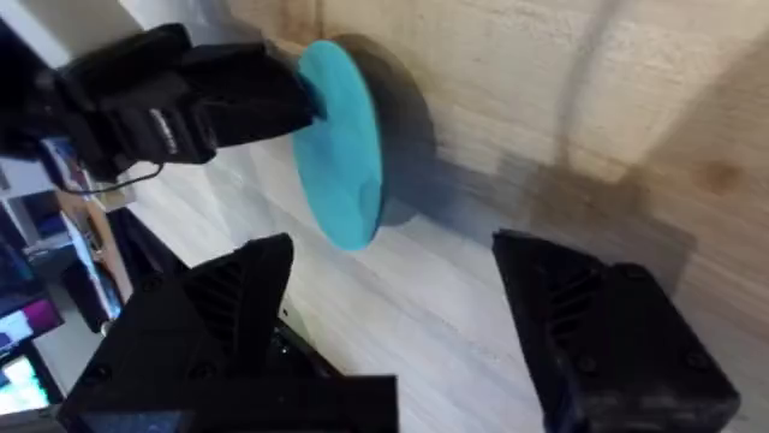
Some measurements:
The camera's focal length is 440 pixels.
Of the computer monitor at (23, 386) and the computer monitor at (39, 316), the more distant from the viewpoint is the computer monitor at (23, 386).
